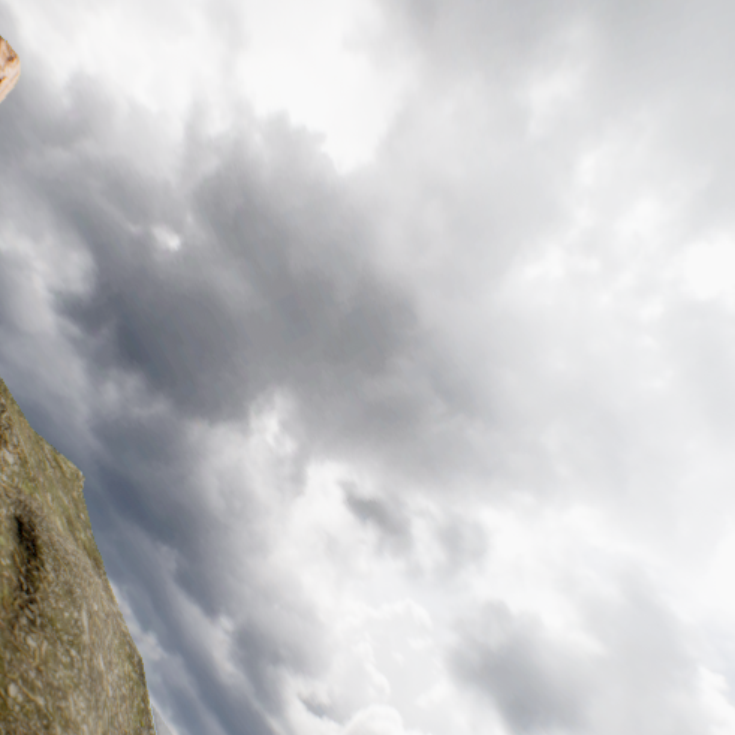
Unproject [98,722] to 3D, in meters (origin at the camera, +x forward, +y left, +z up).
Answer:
(29.49, 18.40, -23.87)

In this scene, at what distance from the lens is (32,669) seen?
75.9ft

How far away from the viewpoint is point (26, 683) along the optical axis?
72.6 ft

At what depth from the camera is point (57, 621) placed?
2858 centimetres

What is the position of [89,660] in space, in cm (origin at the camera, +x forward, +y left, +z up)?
(3047, 1954, -2032)

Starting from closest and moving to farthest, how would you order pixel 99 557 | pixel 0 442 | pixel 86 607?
pixel 86 607 → pixel 0 442 → pixel 99 557

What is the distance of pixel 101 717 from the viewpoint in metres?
30.4

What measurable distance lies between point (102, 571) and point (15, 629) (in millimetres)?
34259

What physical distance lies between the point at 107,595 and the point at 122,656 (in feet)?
33.5

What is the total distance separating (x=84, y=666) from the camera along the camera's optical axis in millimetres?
29233

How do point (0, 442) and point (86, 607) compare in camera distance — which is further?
point (0, 442)

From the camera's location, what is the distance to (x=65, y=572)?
3226 cm

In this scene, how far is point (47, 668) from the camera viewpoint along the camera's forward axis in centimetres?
2456

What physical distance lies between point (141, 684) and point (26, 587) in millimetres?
24272

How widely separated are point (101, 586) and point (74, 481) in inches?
729

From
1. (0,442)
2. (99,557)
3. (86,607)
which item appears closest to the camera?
(86,607)

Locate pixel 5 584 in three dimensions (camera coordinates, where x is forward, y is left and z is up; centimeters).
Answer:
(2541, 2128, -1265)

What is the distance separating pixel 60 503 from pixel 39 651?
29.3 meters

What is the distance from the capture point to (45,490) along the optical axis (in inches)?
1666

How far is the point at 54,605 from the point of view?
29.1 meters

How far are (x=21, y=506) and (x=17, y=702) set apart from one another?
16.4 meters

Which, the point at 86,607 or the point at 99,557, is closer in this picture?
the point at 86,607
